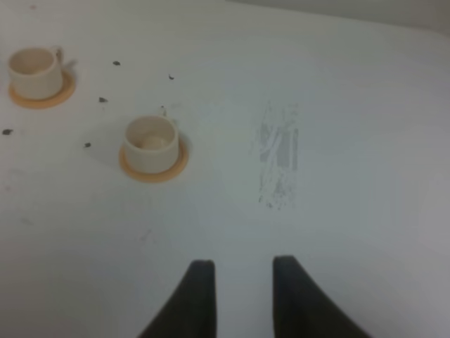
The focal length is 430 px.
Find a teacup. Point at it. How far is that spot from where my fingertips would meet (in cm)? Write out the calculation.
Where the fingertips would meet: pixel (235, 276), depth ≈ 12.0 cm
Teacup: pixel (35, 68), depth ≈ 51.5 cm
Ahead = object depth − fingertip depth = 51.5 − 12.0 = 39.5 cm
Right of the fingertips ≈ -23.0 cm
Down from the fingertips ≈ -15.0 cm
Total distance = √(ahead² + right² + down²) = √(39.5² + (-23.0)² + (-15.0)²) = 48.1 cm
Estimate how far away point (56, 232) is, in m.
0.403
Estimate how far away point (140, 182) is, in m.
0.449
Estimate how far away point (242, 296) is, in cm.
37.7
